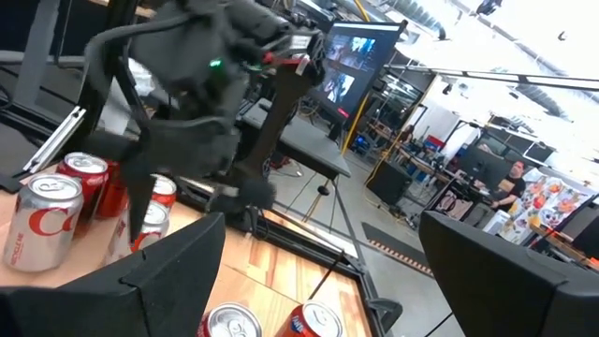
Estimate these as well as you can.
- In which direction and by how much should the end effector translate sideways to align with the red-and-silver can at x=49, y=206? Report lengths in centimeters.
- left: 30.8 cm
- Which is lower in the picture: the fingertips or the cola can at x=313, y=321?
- the cola can at x=313, y=321
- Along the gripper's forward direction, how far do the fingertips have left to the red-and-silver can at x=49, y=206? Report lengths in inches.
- 8.8 in
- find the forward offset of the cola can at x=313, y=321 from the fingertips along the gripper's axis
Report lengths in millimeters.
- 163 mm
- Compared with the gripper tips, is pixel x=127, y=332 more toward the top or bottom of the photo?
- bottom
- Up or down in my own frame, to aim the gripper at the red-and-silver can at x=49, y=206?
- down
